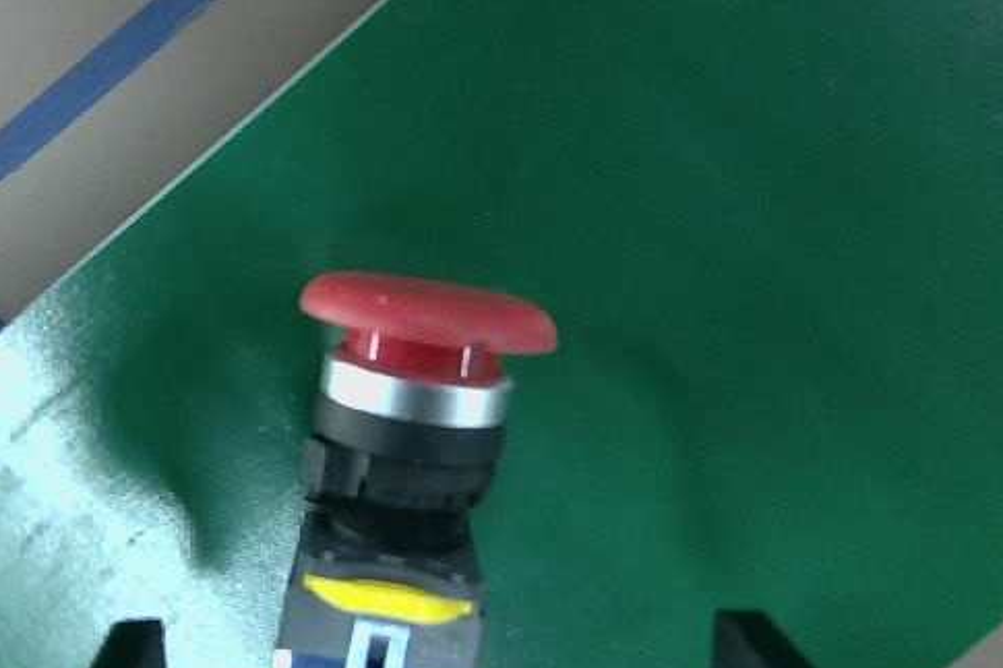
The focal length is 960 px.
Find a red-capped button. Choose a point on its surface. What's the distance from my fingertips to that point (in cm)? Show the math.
Where the fingertips would meet: pixel (435, 646), depth ≈ 16.0 cm
Red-capped button: pixel (420, 329), depth ≈ 14.1 cm
Forward = object depth - fingertip depth = 14.1 - 16.0 = -1.9 cm
Right of the fingertips ≈ -0.3 cm
Down from the fingertips ≈ -5.4 cm
Total distance = sqrt(forward^2 + right^2 + down^2) = sqrt((-1.9)^2 + (-0.3)^2 + (-5.4)^2) = 5.7 cm
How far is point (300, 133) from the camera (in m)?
0.158
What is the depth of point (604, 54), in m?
0.157
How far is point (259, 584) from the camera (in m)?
0.164
